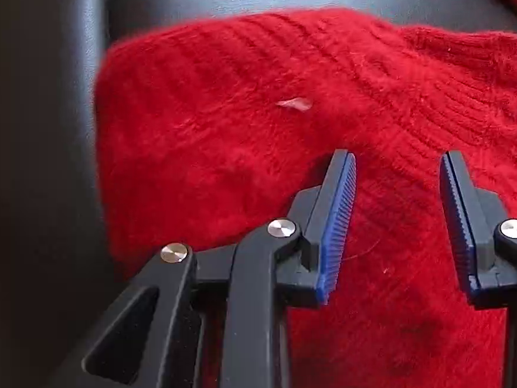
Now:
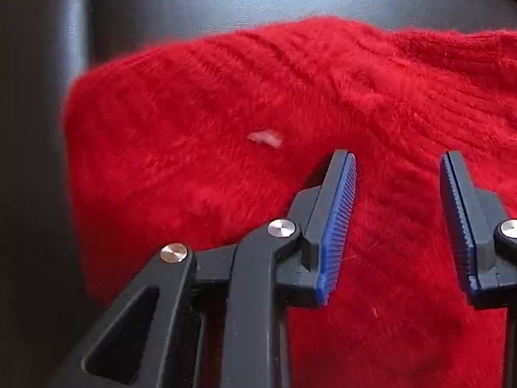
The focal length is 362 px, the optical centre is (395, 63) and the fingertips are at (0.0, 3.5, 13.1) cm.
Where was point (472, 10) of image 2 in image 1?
[471, 15]
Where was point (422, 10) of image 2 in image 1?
[423, 13]
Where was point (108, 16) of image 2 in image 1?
[123, 7]
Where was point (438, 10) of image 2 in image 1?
[438, 14]
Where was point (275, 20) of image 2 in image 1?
[298, 7]
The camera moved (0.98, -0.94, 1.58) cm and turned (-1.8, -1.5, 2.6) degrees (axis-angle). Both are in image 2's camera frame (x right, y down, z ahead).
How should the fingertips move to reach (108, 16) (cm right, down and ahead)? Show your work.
Match in image 1: (123, 7)
Lens distortion: too large to triangulate
Depth: about 20.7 cm
Right of the camera: about -21.6 cm
Down from the camera: about -3.6 cm
From the fingertips = (right, down, depth) - fingertips = (-21.6, -3.6, 20.7) - (0.0, 3.5, 13.1) = (-21.6, -7.1, 7.6) cm
Is that point where the fingertips would close? no
